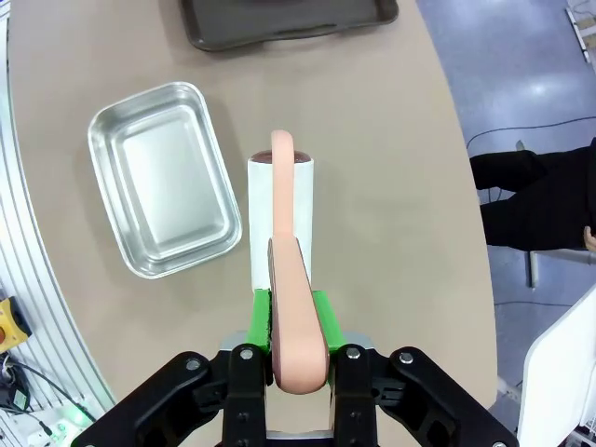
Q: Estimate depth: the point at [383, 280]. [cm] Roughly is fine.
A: Close to 44 cm.
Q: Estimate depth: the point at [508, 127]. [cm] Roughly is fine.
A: Close to 154 cm.
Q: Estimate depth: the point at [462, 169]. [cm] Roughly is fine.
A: Close to 46 cm.
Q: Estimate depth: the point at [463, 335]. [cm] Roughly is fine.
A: Close to 49 cm.
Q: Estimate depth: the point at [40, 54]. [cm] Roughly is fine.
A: Close to 30 cm.
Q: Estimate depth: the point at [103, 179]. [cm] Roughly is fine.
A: Close to 31 cm.
